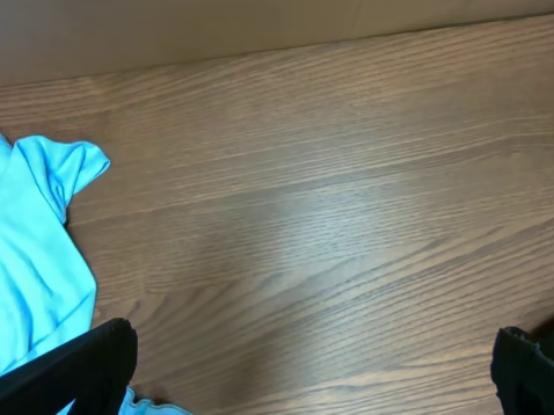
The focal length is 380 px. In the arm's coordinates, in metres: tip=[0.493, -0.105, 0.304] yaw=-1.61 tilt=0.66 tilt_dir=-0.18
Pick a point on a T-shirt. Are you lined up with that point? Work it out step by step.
T-shirt: at (2, 253)
Going straight down, the gripper lands at: (282, 296)
Gap right in the image ≈ -0.268 m
Gap up in the image ≈ 0.038 m
Image right, in the arm's axes = (cos(yaw), sin(yaw)) = (cos(-1.61), sin(-1.61)) = (-0.039, -0.999)
Image up, in the arm's axes = (-sin(yaw), cos(yaw)) = (0.999, -0.039)
Move = gap right · image right + gap up · image up = -0.268 · (-0.039, -0.999) + 0.038 · (0.999, -0.039) = (0.048, 0.266) m
Target = tip + move = (0.493, -0.105) + (0.048, 0.266) = (0.541, 0.161) m
Distance to move = √(0.048² + 0.266²) = 0.270 m
Lined up (within 0.02 m)? 0.270 ≥ 0.02, so no
